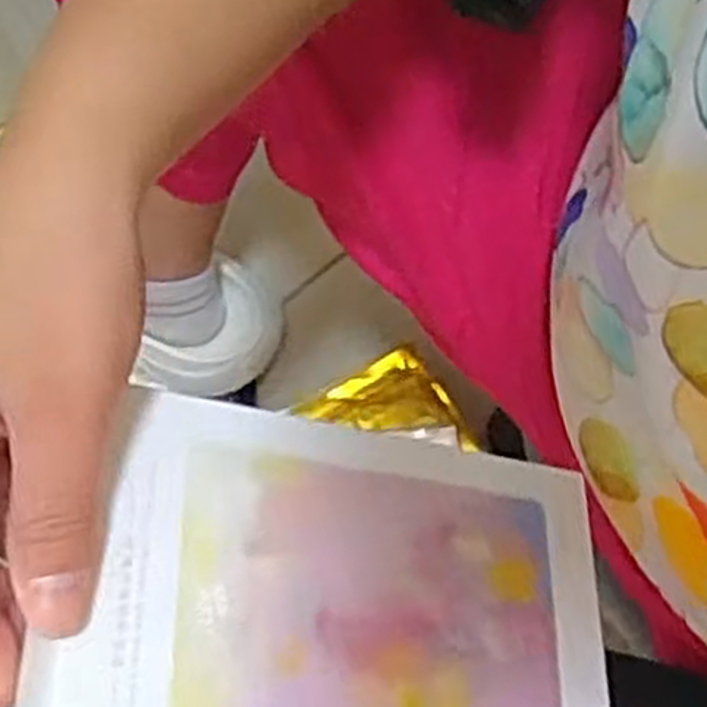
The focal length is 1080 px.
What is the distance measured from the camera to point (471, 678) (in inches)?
12.75

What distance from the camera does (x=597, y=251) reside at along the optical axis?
312 mm

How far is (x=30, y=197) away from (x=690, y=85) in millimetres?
161

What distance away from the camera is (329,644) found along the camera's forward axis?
0.302 metres

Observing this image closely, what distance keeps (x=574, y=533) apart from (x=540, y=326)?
0.131 metres

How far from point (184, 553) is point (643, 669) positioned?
10.49 inches

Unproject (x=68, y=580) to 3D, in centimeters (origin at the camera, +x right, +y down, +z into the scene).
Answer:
(-6.6, 5.2, 26.3)

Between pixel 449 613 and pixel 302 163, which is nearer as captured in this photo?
pixel 449 613

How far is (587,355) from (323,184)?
7.26 inches

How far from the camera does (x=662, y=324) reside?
0.952ft

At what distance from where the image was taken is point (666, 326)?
29.0 centimetres

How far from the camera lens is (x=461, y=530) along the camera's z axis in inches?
13.30

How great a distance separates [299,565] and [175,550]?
0.036 meters

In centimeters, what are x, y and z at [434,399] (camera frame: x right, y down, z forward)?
(5.6, 3.0, 73.8)

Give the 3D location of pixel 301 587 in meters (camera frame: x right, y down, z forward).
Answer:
(-0.014, 0.064, 0.306)

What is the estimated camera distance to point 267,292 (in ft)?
2.654

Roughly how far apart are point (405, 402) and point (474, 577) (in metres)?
0.398

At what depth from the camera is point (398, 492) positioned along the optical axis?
0.332 metres

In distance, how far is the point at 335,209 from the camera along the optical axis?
509mm
